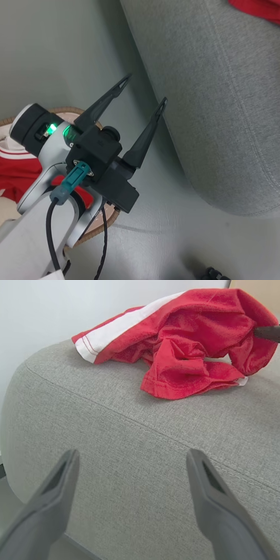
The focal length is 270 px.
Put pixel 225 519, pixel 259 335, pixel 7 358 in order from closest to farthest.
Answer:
pixel 225 519 → pixel 259 335 → pixel 7 358

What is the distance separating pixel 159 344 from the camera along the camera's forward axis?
31.8 cm

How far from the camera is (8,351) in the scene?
1.596 feet

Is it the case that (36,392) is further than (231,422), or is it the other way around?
(36,392)

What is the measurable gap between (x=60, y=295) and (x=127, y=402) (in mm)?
362

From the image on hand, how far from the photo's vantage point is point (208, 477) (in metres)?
0.099

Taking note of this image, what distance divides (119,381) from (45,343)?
0.308 metres

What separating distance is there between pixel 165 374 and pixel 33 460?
0.203 meters

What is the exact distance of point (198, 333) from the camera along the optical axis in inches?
12.86

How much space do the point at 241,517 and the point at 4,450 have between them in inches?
14.67

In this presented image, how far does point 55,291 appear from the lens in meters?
0.530

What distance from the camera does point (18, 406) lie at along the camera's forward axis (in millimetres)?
343

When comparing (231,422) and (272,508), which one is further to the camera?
(231,422)

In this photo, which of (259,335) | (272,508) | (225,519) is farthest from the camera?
(259,335)

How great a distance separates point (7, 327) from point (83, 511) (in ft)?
1.133

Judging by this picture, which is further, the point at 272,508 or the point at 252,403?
the point at 252,403

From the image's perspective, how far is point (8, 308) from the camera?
1.503 feet

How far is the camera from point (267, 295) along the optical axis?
119.2cm

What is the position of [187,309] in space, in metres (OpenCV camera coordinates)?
(0.053, -0.122, 0.313)

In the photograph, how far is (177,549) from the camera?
0.277m

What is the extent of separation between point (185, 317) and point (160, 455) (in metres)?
0.161

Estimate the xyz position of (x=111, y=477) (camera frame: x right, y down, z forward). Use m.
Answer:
(-0.031, 0.064, 0.294)

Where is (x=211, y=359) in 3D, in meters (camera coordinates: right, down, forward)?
(0.095, -0.079, 0.367)
